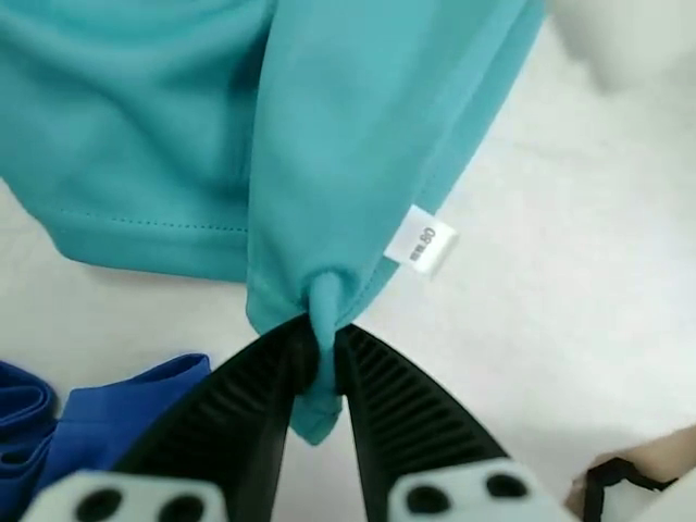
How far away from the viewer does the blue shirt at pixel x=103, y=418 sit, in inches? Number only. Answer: 6.5
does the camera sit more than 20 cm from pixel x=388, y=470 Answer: No
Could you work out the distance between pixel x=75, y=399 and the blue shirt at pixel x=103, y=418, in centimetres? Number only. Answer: 1.6
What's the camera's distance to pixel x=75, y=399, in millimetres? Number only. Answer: 172
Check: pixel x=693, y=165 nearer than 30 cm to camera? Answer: Yes
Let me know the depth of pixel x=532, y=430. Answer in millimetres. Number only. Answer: 195
